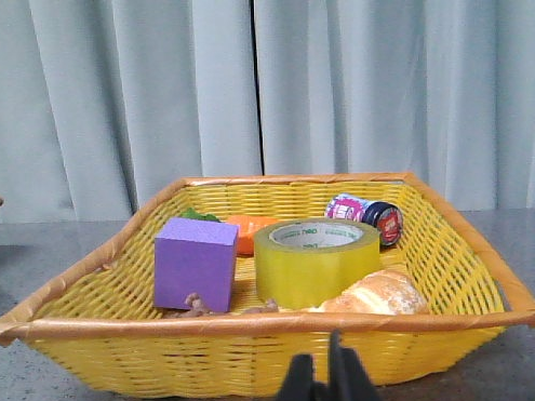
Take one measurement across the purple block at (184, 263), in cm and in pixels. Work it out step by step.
Physical size ≈ 6.1 cm
Edge pixels: (155, 261), (235, 267)
Apparent size = √((235 − 155)² + (267 − 261)²) = 80 px
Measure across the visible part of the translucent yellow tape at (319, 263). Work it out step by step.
Physical size ≈ 10.4 cm
Edge pixels: (255, 268), (380, 257)
Apparent size = √((380 − 255)² + (268 − 257)²) = 125 px
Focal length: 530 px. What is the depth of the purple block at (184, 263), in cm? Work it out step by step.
Distance from the camera = focal length × physical size ÷ apparent size = 530 × 6.1 ÷ 80 = 40.4 cm
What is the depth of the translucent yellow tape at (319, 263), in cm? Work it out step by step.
Distance from the camera = focal length × physical size ÷ apparent size = 530 × 10.4 ÷ 125 = 44.1 cm
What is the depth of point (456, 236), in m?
0.42
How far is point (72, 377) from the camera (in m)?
0.36
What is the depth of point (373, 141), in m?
0.74
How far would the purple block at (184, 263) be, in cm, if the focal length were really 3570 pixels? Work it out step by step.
Distance from the camera = focal length × physical size ÷ apparent size = 3570 × 6.1 ÷ 80 = 272.2 cm
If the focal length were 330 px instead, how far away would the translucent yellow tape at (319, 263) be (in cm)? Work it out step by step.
Distance from the camera = focal length × physical size ÷ apparent size = 330 × 10.4 ÷ 125 = 27.5 cm
